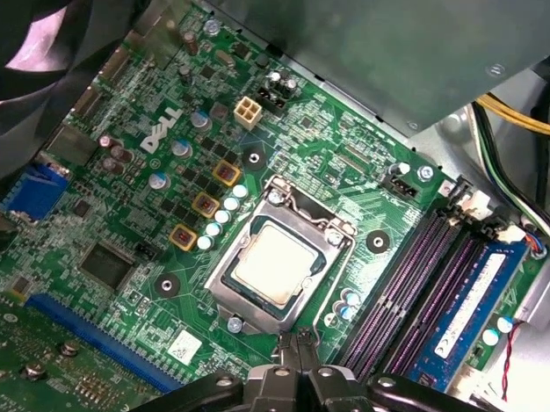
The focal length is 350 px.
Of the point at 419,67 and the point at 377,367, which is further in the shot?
the point at 377,367

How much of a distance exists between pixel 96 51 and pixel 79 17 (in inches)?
0.42

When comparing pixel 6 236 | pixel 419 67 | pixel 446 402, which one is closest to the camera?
pixel 446 402

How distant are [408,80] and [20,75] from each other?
0.141 metres

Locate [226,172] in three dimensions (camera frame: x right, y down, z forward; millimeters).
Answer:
(-23, -16, 167)

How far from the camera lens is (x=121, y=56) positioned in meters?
0.172

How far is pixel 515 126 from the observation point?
0.195 m

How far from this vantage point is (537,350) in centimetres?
18.4

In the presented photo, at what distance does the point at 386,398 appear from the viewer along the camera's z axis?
9.7 centimetres

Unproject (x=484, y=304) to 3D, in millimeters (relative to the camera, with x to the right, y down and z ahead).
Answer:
(90, 42, 146)

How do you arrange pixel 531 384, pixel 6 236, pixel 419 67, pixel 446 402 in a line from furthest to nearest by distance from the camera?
pixel 531 384 → pixel 6 236 → pixel 419 67 → pixel 446 402

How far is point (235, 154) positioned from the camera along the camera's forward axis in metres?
0.174

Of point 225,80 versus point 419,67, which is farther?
point 225,80

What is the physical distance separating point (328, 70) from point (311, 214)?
74 mm

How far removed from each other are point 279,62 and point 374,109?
0.055 m

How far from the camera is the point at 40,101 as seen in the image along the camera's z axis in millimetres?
117

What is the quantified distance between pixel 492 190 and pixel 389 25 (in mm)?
115

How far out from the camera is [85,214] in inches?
6.59

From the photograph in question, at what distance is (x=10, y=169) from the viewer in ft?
0.369

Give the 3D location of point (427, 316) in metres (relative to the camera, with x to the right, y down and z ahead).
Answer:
(0.074, 0.054, 0.166)

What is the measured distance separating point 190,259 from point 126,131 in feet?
0.233

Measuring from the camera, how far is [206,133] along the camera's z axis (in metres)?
0.175

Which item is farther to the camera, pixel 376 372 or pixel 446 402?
pixel 376 372
